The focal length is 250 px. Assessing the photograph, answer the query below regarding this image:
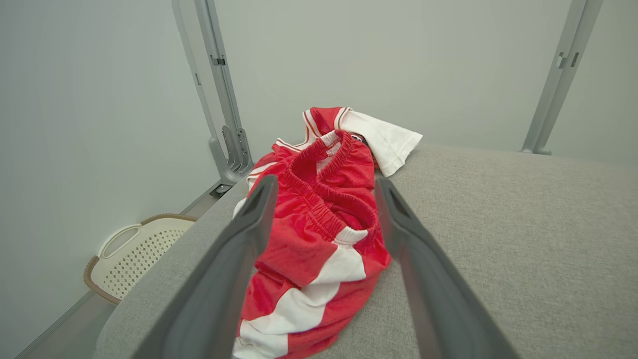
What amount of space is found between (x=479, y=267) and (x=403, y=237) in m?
0.202

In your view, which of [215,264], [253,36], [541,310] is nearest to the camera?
[215,264]

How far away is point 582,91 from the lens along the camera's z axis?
1.869ft

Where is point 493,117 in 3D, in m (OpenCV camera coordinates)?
(0.477, -0.145, 0.652)

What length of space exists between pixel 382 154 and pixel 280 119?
1.901ft

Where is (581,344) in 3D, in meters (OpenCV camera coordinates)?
(0.195, 0.129, 0.164)

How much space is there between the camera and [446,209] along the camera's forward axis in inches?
11.34

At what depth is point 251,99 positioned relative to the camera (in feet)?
2.802

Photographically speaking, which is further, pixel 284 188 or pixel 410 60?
pixel 410 60

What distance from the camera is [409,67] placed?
25.84 inches

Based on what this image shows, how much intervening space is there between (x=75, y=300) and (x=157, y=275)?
1.478 ft

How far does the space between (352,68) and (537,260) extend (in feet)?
2.047

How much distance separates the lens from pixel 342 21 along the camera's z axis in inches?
25.67

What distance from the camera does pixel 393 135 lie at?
0.383m

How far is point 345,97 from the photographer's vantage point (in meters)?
0.751

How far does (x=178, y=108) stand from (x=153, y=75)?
11.1 cm

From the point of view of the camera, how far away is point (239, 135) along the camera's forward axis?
0.938 m

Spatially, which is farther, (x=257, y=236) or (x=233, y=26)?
(x=233, y=26)

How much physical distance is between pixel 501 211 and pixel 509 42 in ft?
1.692

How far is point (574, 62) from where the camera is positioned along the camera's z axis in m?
0.546

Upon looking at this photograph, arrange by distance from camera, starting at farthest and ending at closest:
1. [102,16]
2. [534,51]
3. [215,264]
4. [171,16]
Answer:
[171,16]
[534,51]
[102,16]
[215,264]

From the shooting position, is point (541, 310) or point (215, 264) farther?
point (541, 310)

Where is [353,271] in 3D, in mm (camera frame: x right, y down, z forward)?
(26, 76, 184)
